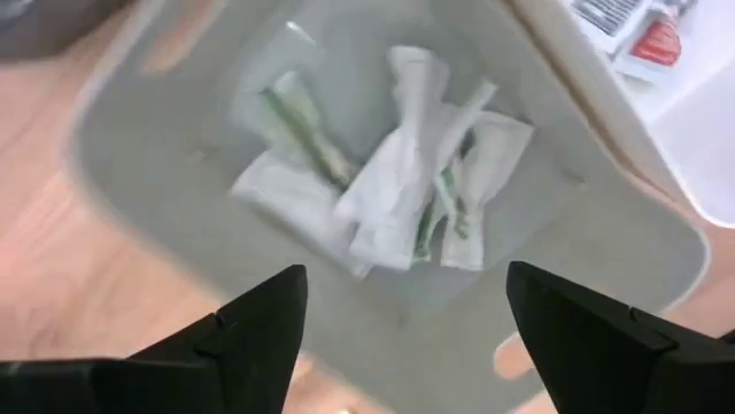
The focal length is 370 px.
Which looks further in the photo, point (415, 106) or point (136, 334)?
point (136, 334)

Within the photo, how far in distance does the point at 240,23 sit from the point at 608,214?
0.195 m

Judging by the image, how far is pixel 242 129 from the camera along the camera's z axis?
0.601 ft

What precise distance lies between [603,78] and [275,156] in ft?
0.457

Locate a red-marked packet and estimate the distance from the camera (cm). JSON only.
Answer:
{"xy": [659, 44], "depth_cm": 16.4}

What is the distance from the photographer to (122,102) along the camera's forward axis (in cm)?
12.5

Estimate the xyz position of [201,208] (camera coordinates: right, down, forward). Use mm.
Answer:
(-76, -1, 167)

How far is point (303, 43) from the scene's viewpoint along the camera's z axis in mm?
169

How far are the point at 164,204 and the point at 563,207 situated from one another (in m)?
0.199

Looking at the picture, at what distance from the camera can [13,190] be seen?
0.631 ft

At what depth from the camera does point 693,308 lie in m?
0.238

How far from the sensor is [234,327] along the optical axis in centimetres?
6.7

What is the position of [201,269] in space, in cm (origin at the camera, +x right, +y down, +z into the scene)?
(-6.8, 2.4, 14.9)

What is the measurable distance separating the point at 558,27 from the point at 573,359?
95mm

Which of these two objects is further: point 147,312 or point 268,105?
point 147,312

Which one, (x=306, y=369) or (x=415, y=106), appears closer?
(x=415, y=106)

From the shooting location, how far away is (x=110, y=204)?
133 mm

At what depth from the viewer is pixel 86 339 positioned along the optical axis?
23.3cm
